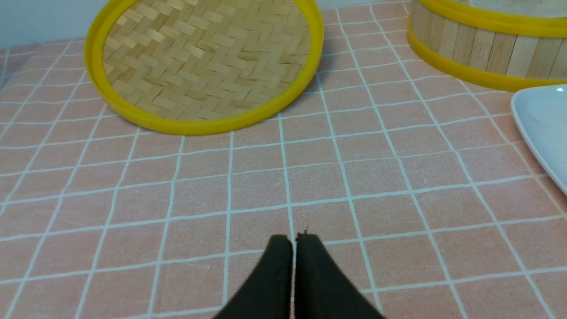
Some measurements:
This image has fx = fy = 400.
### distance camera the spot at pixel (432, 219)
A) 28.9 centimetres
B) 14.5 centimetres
A) 28.9 centimetres

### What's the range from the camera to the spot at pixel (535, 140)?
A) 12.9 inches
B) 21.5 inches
A) 12.9 inches

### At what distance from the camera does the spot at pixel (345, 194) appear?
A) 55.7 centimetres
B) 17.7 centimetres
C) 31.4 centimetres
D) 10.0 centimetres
C) 31.4 centimetres

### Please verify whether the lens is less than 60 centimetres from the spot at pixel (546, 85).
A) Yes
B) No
A) Yes

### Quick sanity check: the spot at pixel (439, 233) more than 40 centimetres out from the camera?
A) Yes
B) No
B) No

